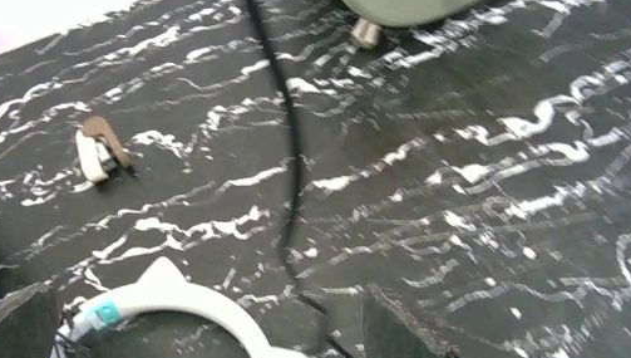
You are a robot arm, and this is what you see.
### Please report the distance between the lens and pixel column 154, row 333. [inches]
15.3

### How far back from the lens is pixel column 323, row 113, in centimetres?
51.6

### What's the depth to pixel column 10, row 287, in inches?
16.9

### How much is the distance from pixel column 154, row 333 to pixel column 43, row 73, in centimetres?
38.7

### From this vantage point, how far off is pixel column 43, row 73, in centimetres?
61.5

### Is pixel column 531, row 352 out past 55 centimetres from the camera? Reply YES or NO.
NO.

